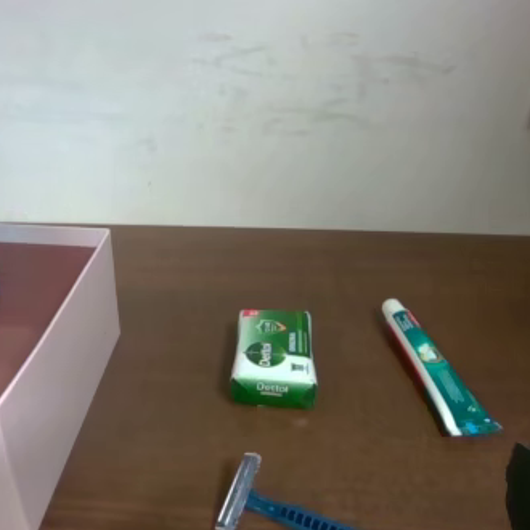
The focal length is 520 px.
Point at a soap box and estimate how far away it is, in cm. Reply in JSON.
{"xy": [272, 371], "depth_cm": 34.7}
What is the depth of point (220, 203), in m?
0.616
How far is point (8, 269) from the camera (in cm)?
39.9
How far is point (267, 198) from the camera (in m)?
0.613
